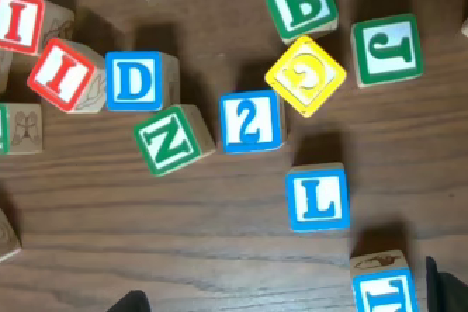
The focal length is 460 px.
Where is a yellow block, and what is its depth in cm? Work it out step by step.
Pixel: (305, 75)
Edge pixels: (282, 54), (328, 97)
Size in pixels = √((328 - 282)² + (97 - 54)²) = 63 px
Actual size ≈ 3.0 cm
Distance from the camera = focal length · actual size / size in pixels = 460 · 3.0 / 63 = 21.9 cm
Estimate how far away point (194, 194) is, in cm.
26.8
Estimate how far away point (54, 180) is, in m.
0.28
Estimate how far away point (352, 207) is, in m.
0.26
